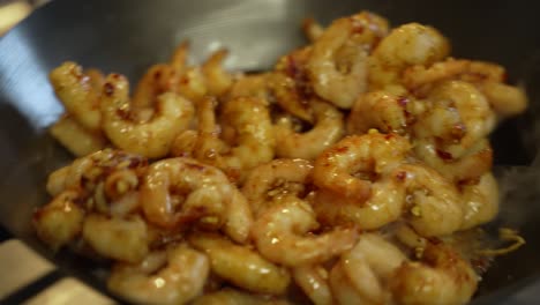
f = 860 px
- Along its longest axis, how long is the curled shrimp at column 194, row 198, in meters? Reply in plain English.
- The physical length of the curled shrimp at column 194, row 198 comes to roughly 0.052 metres.
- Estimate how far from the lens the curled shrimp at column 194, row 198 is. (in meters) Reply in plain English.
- The depth of the curled shrimp at column 194, row 198 is 0.394 metres.
